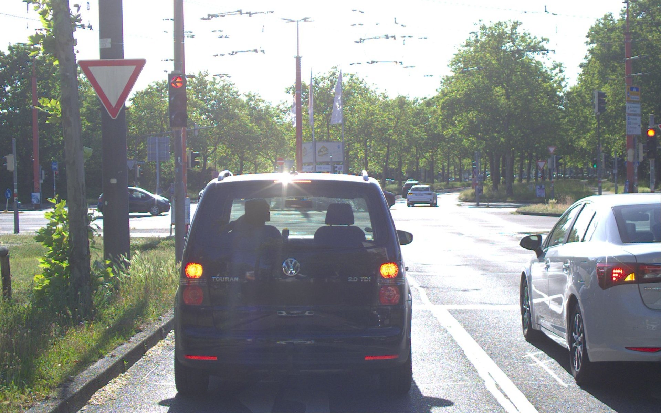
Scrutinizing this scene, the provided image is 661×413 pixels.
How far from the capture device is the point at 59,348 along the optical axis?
876 centimetres

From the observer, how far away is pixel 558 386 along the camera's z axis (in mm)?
9058

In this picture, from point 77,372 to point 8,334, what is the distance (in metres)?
1.99

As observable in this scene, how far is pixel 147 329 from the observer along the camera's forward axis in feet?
37.1

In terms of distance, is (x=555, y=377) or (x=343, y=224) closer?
(x=343, y=224)

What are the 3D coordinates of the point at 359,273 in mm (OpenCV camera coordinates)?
(213, 480, 8037)

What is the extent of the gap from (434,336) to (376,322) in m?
4.23

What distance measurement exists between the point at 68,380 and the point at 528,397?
3306 millimetres

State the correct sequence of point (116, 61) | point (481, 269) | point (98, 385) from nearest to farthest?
1. point (98, 385)
2. point (116, 61)
3. point (481, 269)

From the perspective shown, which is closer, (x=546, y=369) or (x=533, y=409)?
(x=533, y=409)

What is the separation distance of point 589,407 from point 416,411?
1.24 metres

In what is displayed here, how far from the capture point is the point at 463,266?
23.4m

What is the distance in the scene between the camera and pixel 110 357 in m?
9.65

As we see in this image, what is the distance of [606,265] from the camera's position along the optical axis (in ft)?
28.2

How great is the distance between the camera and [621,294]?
8354 millimetres

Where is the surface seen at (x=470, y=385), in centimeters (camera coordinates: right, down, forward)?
(110, 141, 912)

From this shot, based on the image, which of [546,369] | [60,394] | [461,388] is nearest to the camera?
[60,394]

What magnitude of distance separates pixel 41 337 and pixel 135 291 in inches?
140

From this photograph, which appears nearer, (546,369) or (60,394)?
(60,394)

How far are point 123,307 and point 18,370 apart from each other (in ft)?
13.7

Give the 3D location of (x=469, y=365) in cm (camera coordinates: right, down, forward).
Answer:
(121, 139, 1010)

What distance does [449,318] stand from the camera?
13.7 m

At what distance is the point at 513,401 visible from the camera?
8.48 meters
